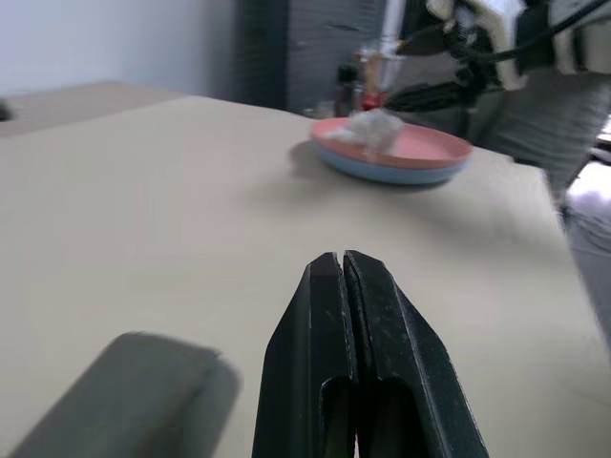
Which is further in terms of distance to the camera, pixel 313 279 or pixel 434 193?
pixel 434 193

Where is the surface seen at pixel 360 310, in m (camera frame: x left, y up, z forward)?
(-0.010, -0.015, 0.069)

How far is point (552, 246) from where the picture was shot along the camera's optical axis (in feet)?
1.071

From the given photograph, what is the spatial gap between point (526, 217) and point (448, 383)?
369mm

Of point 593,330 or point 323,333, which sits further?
point 593,330

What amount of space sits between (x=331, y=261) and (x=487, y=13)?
12.33 inches

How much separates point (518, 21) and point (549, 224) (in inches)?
7.34

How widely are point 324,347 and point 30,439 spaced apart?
13.9 centimetres

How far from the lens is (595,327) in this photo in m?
0.241

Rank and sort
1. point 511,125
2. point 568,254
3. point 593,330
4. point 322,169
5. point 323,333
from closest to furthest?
point 323,333 → point 593,330 → point 568,254 → point 322,169 → point 511,125

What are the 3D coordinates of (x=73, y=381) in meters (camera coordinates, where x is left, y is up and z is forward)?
(0.101, -0.066, 0.162)

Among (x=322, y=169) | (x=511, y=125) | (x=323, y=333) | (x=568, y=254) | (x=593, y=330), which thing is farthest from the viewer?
(x=511, y=125)

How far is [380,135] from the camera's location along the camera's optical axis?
39.9cm

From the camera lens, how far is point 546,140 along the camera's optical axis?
910 millimetres

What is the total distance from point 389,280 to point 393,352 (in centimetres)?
2.0

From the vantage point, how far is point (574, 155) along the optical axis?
915 mm

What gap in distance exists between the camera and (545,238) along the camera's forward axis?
339mm

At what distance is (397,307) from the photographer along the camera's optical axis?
7.0 centimetres

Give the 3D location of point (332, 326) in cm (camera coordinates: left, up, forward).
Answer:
(-0.5, -1.7, 6.5)

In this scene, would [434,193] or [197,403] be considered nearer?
[197,403]

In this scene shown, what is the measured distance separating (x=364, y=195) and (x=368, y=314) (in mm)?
316

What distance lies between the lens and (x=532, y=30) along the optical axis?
29.6 centimetres

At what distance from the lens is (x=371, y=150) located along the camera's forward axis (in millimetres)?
394
